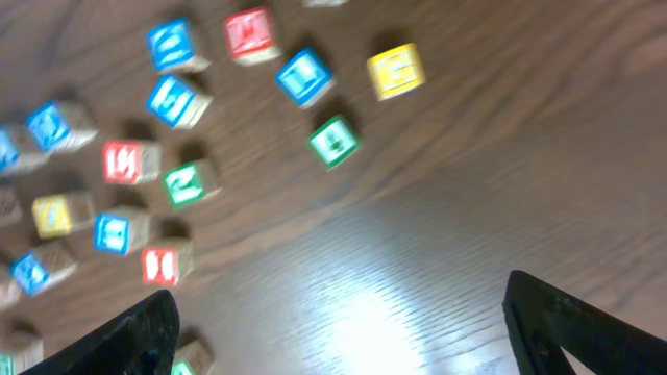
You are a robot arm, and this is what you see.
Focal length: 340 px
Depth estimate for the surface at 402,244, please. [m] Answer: Looks like 0.293 m.
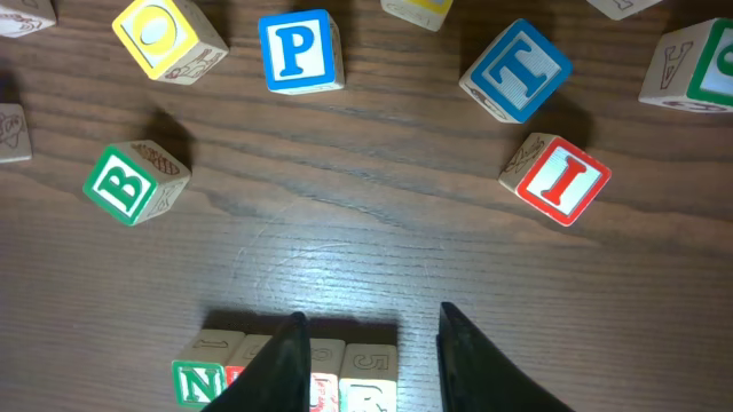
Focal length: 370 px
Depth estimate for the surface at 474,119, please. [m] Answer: Looks like 0.183 m.
